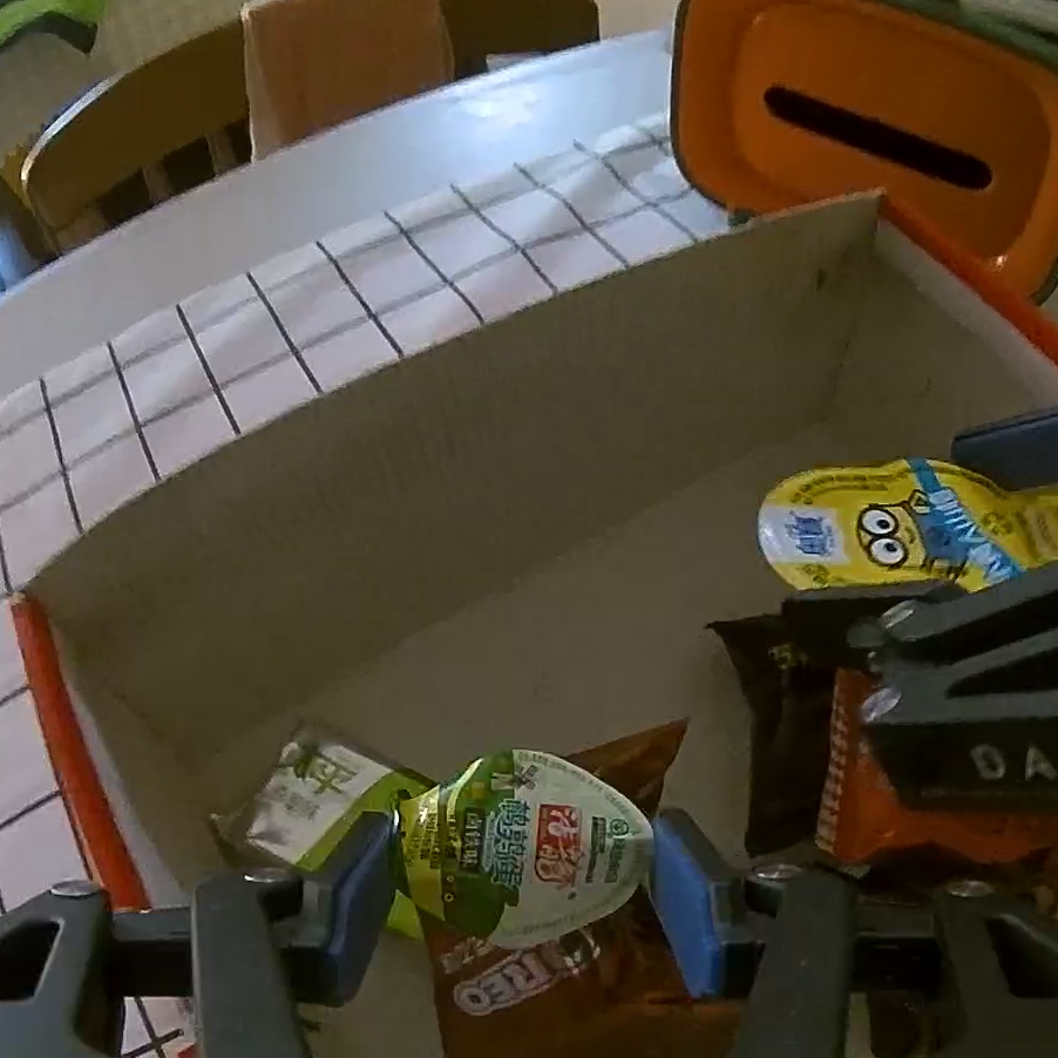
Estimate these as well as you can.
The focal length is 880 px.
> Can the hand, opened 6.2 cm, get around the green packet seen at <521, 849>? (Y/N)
Y.
